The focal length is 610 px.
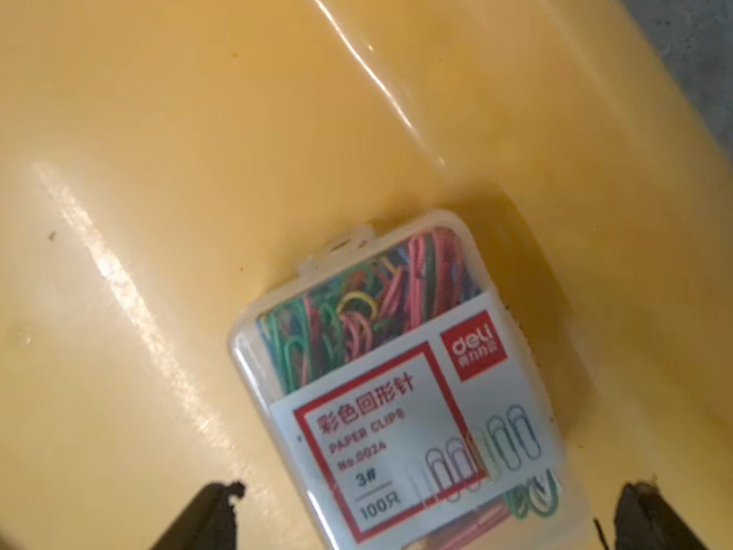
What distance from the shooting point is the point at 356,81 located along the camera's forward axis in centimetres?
13.1

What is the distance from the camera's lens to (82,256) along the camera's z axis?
145 millimetres

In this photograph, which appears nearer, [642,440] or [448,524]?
[448,524]

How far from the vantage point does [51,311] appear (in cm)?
14.9

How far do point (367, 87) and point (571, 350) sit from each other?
74 mm

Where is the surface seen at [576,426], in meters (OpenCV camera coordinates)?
(0.051, 0.032, 0.148)

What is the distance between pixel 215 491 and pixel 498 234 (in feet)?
0.242

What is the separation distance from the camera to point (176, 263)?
144mm

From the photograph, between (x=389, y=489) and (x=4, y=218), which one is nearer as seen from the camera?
(x=389, y=489)

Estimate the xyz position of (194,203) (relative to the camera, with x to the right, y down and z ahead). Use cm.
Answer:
(-3.8, -1.6, 14.0)

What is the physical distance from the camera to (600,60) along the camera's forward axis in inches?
2.67

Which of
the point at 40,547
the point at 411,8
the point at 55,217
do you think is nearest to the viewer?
the point at 411,8

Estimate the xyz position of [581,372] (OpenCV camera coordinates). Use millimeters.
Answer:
(51, 20, 144)

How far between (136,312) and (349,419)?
0.195 ft

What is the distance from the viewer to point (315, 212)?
13.9 cm

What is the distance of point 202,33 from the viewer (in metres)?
0.130

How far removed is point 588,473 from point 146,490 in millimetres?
106

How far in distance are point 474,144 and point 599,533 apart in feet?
0.306

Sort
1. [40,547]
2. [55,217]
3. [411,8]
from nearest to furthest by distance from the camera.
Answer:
[411,8], [55,217], [40,547]

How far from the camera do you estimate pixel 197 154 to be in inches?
5.41

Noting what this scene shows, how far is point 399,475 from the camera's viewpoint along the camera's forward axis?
12.2cm

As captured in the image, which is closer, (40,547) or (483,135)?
(483,135)

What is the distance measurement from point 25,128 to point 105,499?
83mm
